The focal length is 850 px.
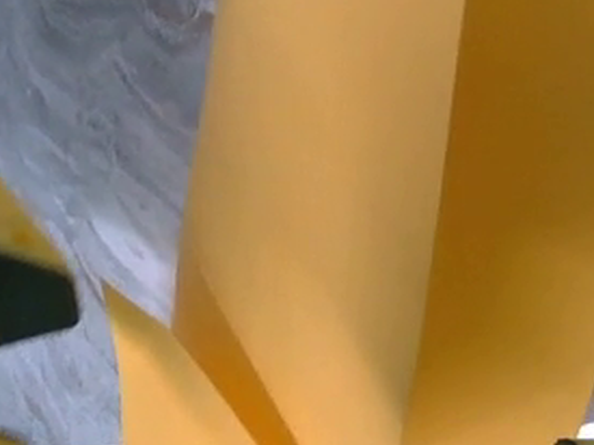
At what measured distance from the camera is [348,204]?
14.4 centimetres

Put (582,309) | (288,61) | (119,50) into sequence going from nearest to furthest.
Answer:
(582,309) < (288,61) < (119,50)

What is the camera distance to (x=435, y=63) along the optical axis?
0.409 feet

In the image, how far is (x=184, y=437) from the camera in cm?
18.8

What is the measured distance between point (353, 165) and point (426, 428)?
0.150 feet

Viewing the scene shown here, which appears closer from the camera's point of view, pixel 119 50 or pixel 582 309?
pixel 582 309

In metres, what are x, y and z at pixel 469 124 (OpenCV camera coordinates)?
(0.026, -0.015, 0.128)

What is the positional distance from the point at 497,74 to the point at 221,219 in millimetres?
72

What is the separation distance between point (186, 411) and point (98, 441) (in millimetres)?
61

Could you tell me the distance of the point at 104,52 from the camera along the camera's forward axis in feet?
0.685

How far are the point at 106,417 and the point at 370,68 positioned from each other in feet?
0.452

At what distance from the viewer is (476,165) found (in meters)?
0.128

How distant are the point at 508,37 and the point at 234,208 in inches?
2.76

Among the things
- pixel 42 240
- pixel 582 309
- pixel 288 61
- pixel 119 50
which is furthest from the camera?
pixel 119 50

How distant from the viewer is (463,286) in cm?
13.3

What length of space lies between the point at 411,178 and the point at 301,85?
0.028 m

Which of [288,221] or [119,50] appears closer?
[288,221]

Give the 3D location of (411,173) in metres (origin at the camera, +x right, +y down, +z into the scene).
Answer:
(0.018, -0.008, 0.133)

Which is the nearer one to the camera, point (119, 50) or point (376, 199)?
point (376, 199)

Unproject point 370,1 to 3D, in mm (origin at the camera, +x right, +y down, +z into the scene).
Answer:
(12, -35, 132)

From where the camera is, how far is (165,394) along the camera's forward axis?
189mm

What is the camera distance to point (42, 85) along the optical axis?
0.764 ft

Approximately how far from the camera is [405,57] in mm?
129
